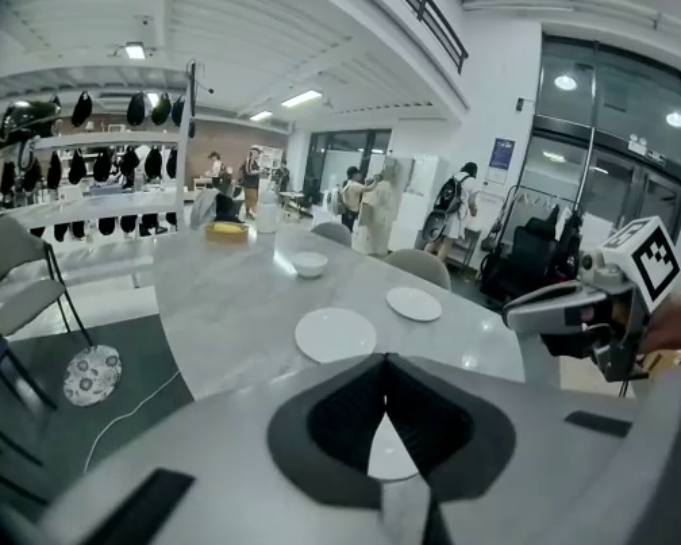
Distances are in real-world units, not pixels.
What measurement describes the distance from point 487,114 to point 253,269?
374.5cm

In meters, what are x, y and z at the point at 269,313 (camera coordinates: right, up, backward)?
(-0.153, -0.087, -0.438)

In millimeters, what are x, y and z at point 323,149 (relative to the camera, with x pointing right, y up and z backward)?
(-556, 3304, -5007)

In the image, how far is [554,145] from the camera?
5.221 feet

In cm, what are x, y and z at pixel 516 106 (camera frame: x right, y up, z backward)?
(249.0, 245.5, -170.5)

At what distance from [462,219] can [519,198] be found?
109.9cm

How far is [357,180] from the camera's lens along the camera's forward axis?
123.32 inches

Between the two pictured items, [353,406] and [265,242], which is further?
[265,242]

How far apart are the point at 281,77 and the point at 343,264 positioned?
3.97m

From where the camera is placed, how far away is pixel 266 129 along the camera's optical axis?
16.947 feet

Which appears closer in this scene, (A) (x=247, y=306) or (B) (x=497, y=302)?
(A) (x=247, y=306)

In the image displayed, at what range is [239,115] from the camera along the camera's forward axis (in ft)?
15.03

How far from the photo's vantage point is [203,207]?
1238mm

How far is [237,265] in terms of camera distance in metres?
0.60

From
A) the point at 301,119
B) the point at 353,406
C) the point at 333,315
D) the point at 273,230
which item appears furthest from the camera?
the point at 301,119

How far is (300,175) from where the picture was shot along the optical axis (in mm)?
5431

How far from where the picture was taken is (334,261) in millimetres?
729

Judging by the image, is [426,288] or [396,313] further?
[426,288]

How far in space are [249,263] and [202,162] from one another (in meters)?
6.08

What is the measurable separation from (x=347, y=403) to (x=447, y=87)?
3.45 metres

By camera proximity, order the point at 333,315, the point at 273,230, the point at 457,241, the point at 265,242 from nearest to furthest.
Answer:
the point at 333,315, the point at 265,242, the point at 273,230, the point at 457,241

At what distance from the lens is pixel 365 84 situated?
255.0cm

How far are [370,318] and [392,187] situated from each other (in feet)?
10.78
